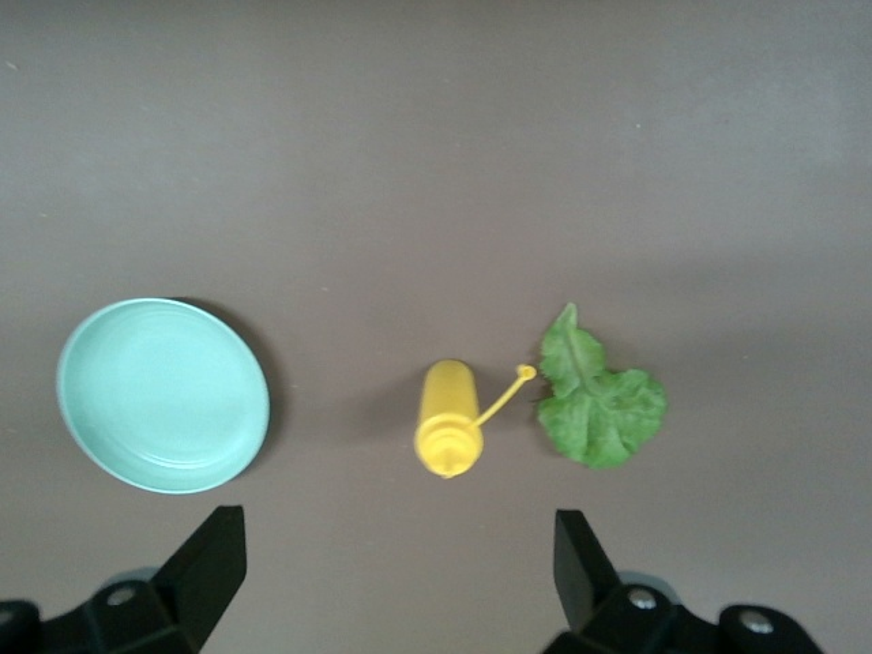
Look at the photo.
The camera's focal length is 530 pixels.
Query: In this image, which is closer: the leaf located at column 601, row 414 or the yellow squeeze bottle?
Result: yellow squeeze bottle
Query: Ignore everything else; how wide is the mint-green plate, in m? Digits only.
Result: 0.197
